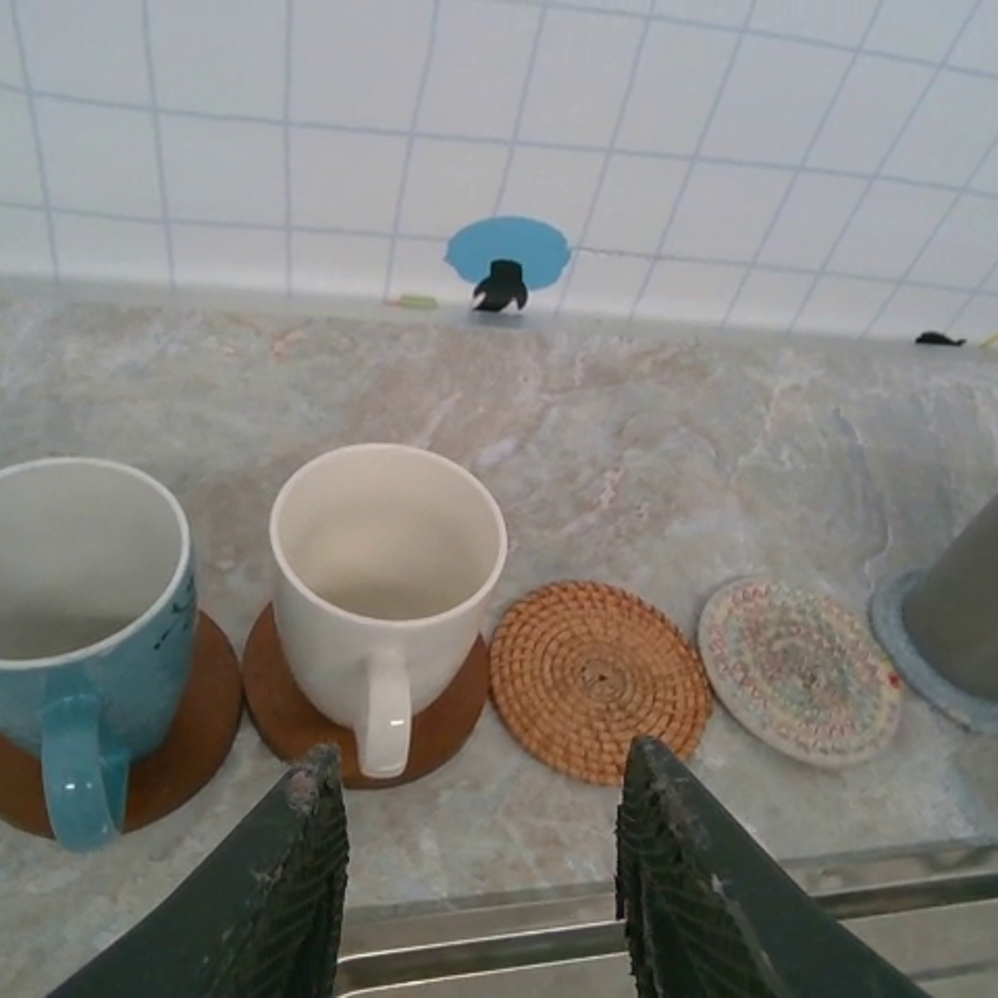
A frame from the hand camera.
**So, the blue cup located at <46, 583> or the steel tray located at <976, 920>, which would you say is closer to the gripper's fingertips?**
the blue cup

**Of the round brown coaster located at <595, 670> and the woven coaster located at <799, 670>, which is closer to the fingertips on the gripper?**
the round brown coaster

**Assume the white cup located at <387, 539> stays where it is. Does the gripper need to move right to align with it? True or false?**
false

